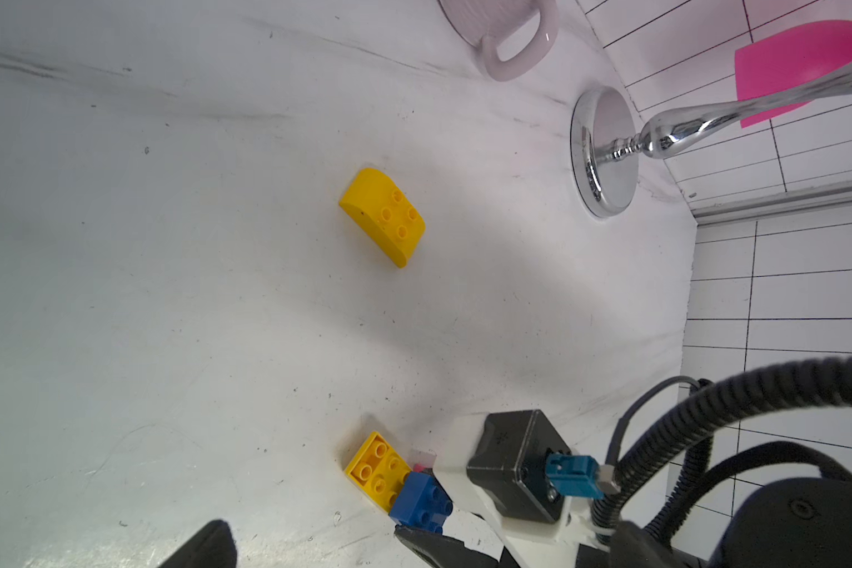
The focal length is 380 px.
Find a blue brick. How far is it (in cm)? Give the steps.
Position in the image: (419, 503)
Endpoints: (400, 492), (449, 516)
Size in the image = sqrt((449 - 400)^2 + (516 - 492)^2) = 55 px
Real size: about 3.8 cm
Depth = focal length * real size / size in the image = 380 * 3.8 / 55 = 26.3 cm
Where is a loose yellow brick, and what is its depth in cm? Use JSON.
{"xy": [382, 217], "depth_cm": 25.2}
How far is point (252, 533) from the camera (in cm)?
22.2
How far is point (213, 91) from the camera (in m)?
0.202
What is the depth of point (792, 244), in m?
0.671
